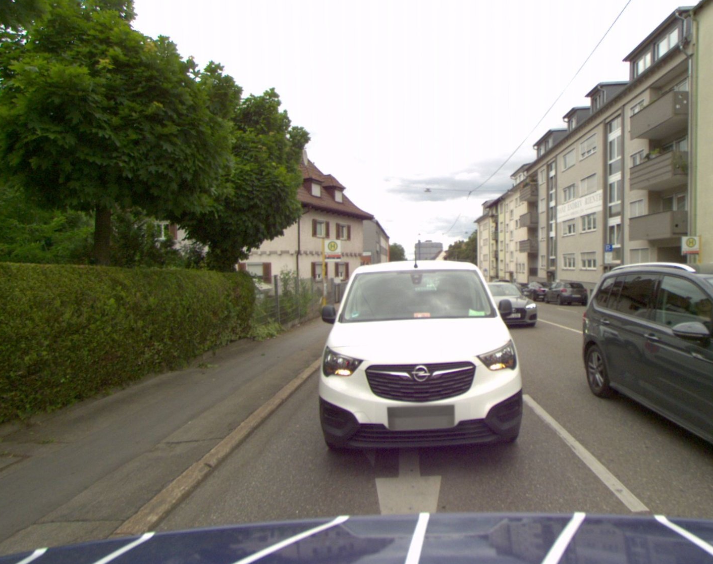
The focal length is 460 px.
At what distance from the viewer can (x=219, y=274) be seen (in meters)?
11.1

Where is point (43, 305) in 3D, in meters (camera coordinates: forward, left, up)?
(5.13, 3.05, -0.24)

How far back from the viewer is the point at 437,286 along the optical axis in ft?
16.3

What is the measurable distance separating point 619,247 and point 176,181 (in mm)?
27849

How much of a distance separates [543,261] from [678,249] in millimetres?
21394

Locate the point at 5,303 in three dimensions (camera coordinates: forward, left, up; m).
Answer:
(4.79, 3.16, -0.20)

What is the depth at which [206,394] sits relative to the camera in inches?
273

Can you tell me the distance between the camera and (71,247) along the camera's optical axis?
1079 cm

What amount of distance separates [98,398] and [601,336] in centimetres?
609

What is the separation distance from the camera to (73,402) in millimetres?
5646

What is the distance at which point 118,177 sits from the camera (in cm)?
587

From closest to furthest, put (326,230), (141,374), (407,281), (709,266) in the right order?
(407,281) < (141,374) < (709,266) < (326,230)

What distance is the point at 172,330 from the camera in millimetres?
7517

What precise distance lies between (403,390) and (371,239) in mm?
53529

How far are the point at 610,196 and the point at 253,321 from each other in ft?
86.0

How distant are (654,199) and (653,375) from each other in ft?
78.1

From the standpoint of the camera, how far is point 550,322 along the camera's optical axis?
50.9 feet

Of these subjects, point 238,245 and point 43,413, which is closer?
point 43,413

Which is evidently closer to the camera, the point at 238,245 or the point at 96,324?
the point at 96,324

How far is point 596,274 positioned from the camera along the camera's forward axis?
30.1 metres

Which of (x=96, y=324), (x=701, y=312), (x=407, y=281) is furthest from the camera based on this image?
(x=96, y=324)

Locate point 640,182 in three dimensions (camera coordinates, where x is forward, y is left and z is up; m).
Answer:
(22.07, -14.91, 5.21)

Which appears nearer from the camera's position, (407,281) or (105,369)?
(407,281)
